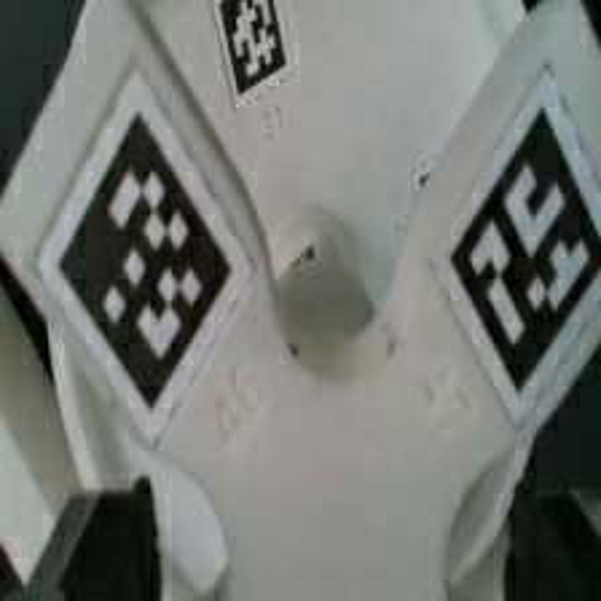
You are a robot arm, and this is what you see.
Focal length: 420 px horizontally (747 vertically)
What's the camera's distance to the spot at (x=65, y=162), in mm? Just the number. 66
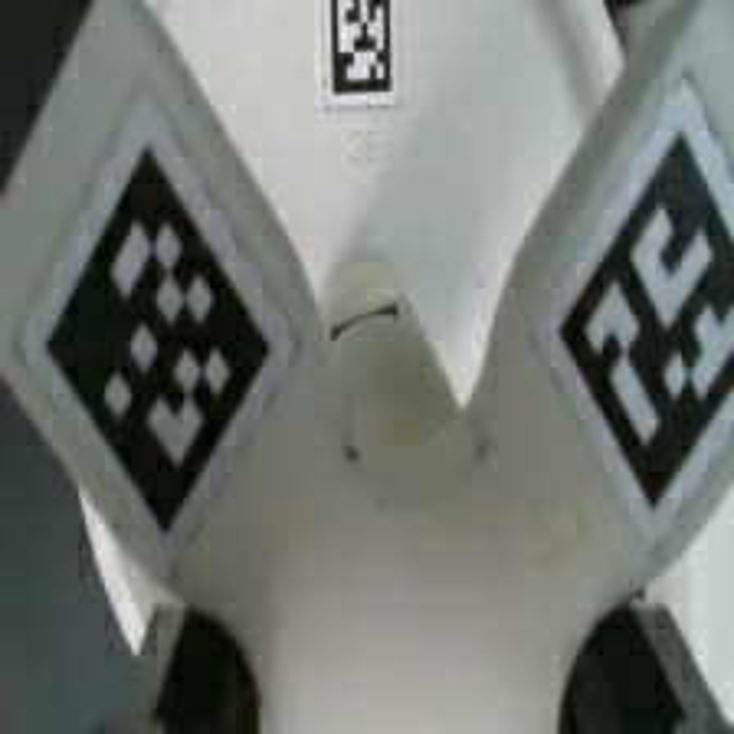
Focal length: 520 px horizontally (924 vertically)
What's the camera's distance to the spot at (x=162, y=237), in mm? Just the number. 60
